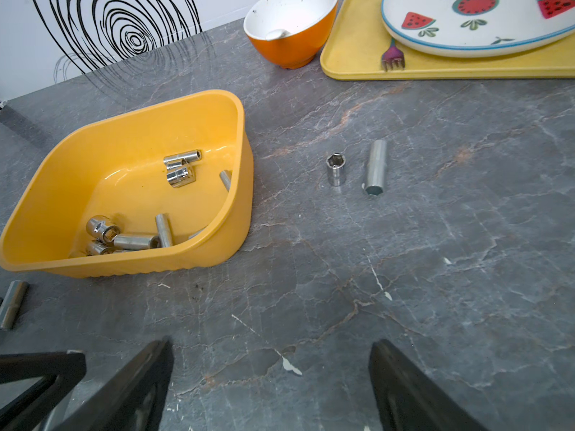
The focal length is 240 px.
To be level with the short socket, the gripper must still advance 14.2 cm.
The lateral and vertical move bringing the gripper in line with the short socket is 5.6 cm right and 2.7 cm up.
